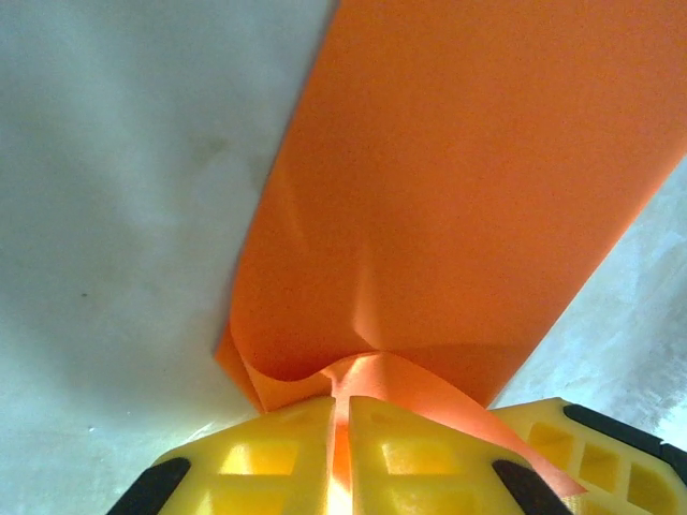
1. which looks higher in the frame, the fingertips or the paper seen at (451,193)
The paper seen at (451,193).
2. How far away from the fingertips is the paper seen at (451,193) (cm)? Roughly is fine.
5 centimetres.
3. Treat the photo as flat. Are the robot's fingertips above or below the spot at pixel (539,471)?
Above.
